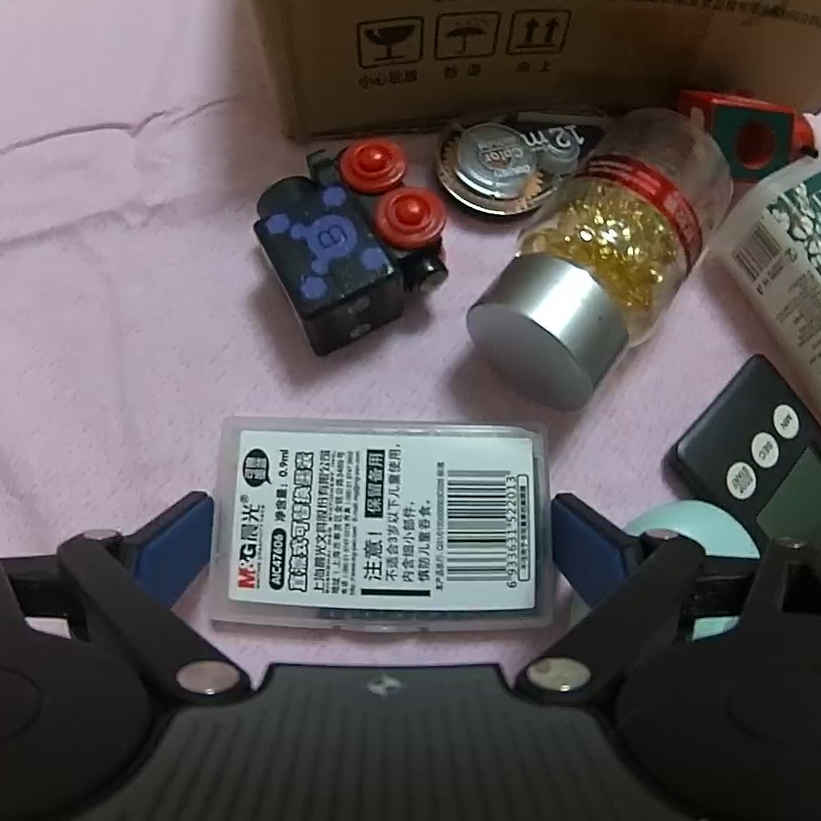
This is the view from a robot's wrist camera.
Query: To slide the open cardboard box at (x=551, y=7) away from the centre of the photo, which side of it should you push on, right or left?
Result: left
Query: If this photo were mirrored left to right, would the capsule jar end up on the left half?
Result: yes
